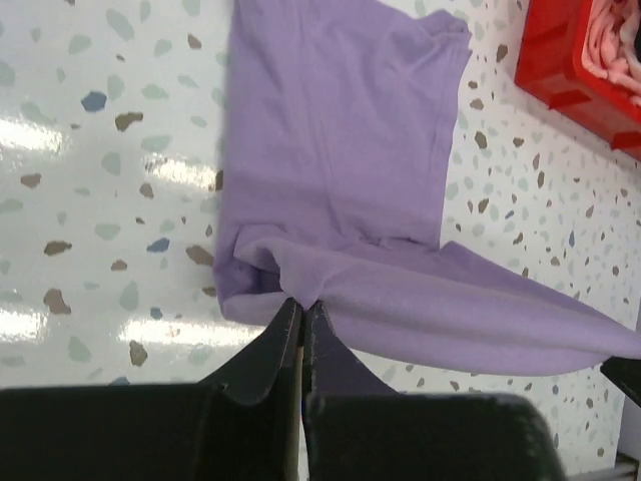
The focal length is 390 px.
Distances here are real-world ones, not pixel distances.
dist the spot at x=436, y=313 to the spot at x=4, y=285: 10.2 inches
distance from camera to the spot at x=349, y=87: 13.4 inches
the spot at x=597, y=190 or the spot at x=240, y=149 farther away: the spot at x=597, y=190
the spot at x=436, y=313 z-depth: 6.5 inches
the spot at x=4, y=285 depth from viewpoint: 9.4 inches
the spot at x=124, y=168 depth estimate: 10.5 inches
the spot at x=486, y=325 depth from viewpoint: 7.0 inches
